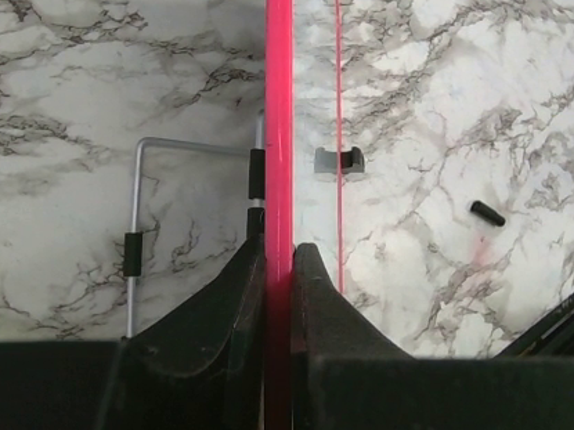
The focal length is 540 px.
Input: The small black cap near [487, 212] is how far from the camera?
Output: 51.0 centimeters
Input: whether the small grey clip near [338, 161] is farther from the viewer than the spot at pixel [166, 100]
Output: Yes
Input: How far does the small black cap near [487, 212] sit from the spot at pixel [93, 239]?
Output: 35.8 centimeters
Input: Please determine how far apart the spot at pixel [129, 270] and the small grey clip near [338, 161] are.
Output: 18.3 centimeters
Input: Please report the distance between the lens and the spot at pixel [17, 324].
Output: 30.0 centimeters
